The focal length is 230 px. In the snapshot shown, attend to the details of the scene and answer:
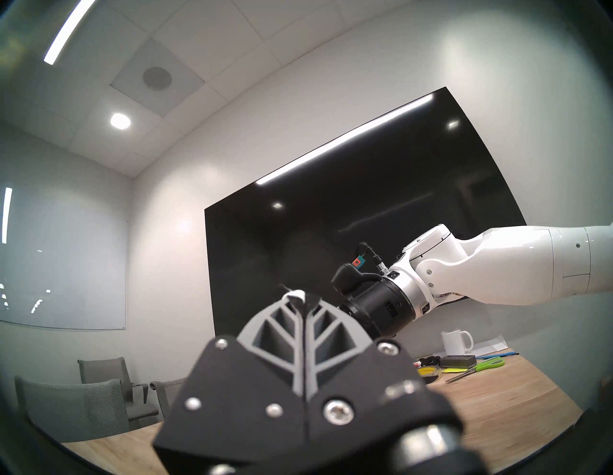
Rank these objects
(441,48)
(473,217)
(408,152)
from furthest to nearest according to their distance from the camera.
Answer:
1. (441,48)
2. (408,152)
3. (473,217)

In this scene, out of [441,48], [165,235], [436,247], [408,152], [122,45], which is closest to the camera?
[436,247]

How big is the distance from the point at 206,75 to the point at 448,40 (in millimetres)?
1833

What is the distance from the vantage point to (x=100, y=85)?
60.69 inches

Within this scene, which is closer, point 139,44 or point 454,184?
point 454,184

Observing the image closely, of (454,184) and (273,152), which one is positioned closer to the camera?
(454,184)

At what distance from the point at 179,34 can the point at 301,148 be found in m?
1.283

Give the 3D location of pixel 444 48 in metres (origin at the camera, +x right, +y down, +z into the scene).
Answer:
(0.844, -1.133, 1.169)

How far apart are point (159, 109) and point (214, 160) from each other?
2.635 feet

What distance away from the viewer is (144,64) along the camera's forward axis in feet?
5.018

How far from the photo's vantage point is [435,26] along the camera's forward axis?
122.4cm

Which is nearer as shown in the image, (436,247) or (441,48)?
(436,247)

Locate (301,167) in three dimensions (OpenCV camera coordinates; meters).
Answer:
(-0.016, -0.386, 1.308)

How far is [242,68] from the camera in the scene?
1.800 m

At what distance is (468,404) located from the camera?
0.430 meters

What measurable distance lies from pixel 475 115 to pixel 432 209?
596 mm

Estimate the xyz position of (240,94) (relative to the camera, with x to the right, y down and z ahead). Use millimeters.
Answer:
(-589, -1296, 2009)

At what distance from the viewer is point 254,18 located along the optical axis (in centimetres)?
143.2

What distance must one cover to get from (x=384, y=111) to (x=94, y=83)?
231.4 cm

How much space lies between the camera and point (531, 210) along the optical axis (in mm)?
849

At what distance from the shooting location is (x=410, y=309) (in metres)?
0.286

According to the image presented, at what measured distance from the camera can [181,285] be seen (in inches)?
69.88

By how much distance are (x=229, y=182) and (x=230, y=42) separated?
1086 mm
